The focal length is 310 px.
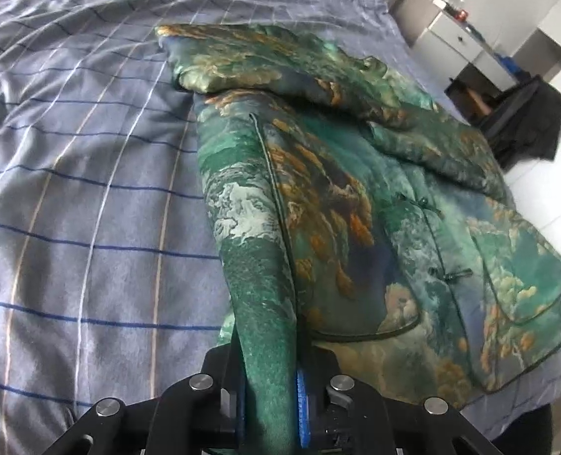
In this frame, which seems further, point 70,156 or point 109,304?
point 70,156

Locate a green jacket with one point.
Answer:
[370, 194]

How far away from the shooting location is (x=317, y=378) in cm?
8.0

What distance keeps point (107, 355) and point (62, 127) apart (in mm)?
197

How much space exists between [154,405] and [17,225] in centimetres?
17.5

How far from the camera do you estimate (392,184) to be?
314 mm

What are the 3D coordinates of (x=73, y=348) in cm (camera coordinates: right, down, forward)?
(-12.1, 7.0, 14.0)

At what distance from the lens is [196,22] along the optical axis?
0.402 metres

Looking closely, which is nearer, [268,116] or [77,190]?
[77,190]

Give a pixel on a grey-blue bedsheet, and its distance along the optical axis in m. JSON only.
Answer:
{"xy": [23, 194], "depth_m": 0.161}

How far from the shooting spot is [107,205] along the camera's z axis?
196mm

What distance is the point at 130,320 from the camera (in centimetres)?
16.5

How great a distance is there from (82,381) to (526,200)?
8.108 feet

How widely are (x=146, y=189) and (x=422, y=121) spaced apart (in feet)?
1.389

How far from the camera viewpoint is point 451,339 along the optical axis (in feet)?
0.746

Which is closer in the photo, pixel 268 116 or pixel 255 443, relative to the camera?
pixel 255 443

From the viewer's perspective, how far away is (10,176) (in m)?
0.161

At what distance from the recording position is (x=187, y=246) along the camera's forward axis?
0.679ft

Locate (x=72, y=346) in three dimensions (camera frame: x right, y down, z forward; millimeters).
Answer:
(-122, 69, 140)
